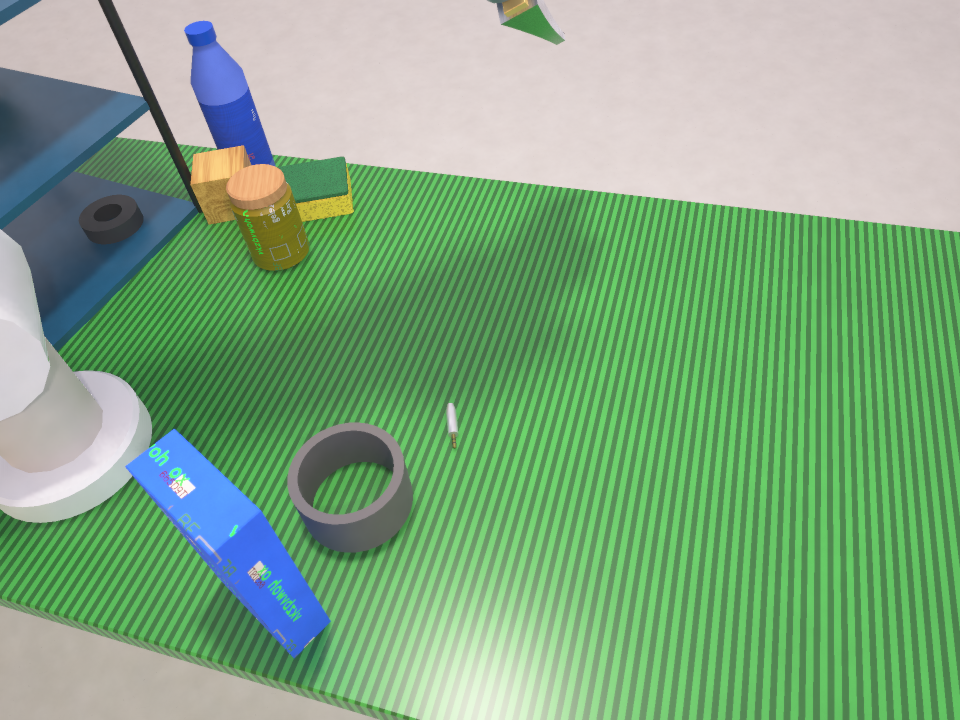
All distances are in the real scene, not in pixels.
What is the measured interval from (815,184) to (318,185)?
5.274 ft

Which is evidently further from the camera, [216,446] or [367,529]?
[216,446]

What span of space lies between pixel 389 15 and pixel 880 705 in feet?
9.35

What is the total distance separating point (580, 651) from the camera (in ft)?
1.73

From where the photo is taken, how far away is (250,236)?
0.77 metres

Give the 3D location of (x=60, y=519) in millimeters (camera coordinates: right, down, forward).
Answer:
(-352, 134, 626)

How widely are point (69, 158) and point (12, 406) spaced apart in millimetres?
293

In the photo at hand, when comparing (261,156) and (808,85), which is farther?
(808,85)

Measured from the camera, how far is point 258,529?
1.414ft

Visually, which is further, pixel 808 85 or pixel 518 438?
pixel 808 85

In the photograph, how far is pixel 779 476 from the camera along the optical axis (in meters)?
0.60

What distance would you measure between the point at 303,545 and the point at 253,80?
2.37m

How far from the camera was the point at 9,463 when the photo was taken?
2.042 feet

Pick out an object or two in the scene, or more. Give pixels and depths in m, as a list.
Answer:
- box (231,539): 0.416 m
- jar (268,217): 0.749 m

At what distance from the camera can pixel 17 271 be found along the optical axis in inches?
21.74

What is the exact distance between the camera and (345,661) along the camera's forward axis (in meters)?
0.54

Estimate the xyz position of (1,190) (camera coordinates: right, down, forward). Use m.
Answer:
(-0.444, -0.157, 0.692)

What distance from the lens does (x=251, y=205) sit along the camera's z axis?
73.7 cm
